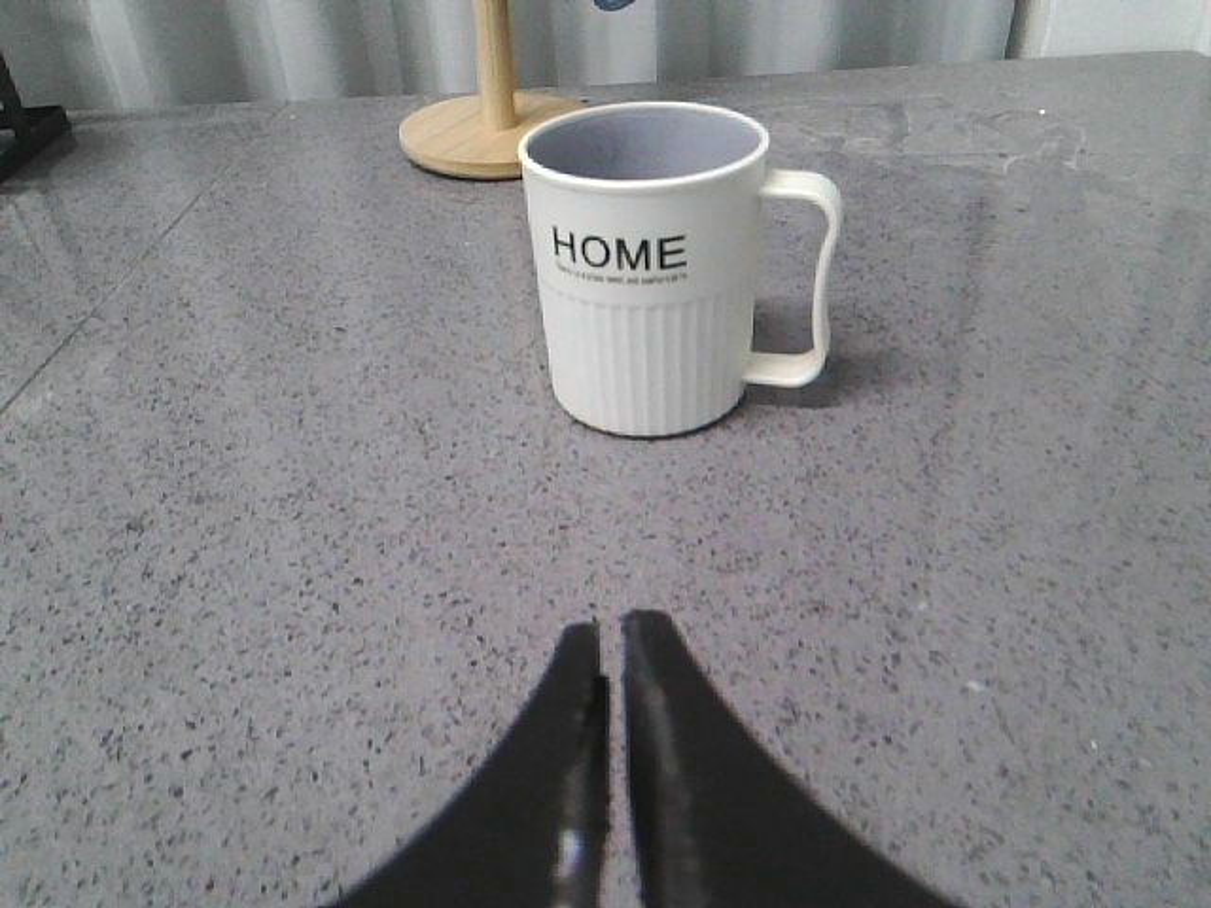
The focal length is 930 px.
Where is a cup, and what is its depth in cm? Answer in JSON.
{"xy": [646, 190], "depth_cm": 28.1}
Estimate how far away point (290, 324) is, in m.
0.42
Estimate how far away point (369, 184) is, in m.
0.56
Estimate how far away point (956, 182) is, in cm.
52.2
